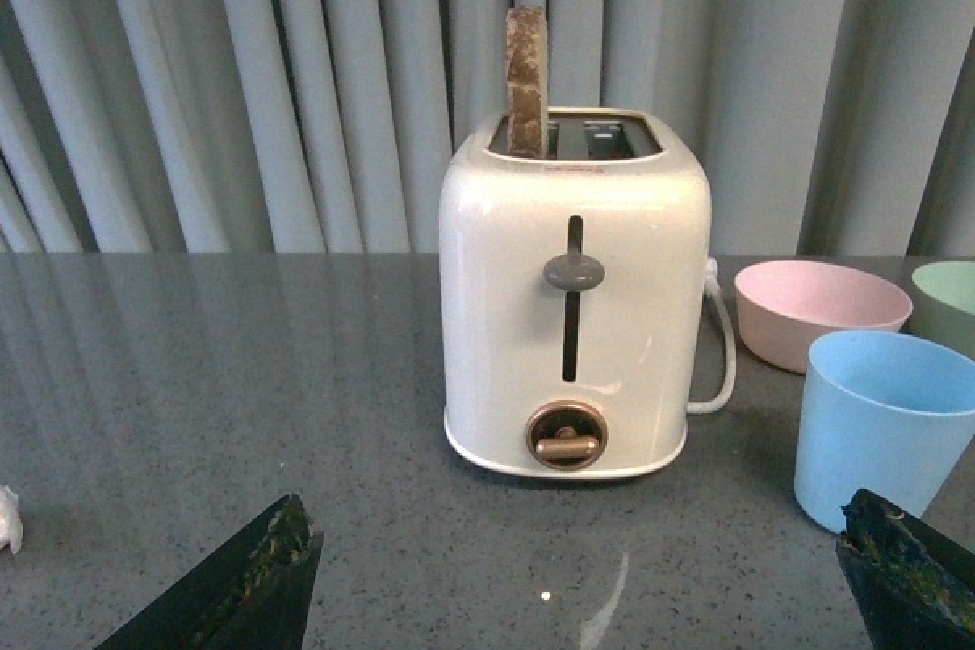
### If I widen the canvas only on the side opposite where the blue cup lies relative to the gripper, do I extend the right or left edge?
left

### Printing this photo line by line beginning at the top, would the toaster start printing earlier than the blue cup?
yes

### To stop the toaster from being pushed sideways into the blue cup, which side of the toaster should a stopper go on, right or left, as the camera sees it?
right

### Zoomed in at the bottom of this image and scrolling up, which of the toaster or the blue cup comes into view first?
the blue cup

